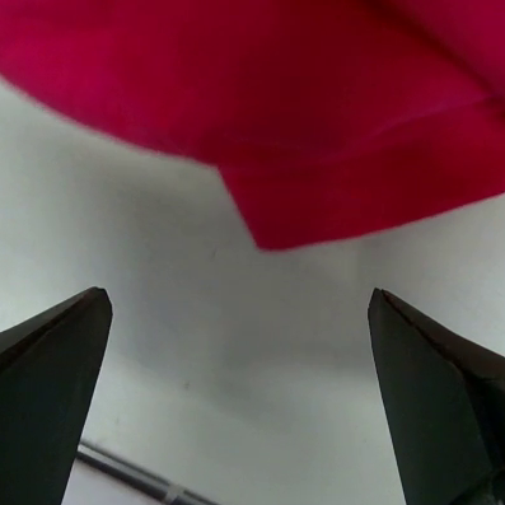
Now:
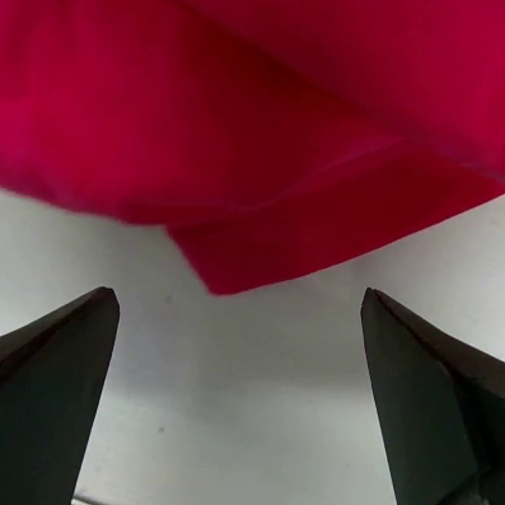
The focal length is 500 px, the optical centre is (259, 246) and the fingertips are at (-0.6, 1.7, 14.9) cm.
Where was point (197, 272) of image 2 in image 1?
[247, 225]
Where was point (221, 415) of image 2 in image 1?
[237, 392]
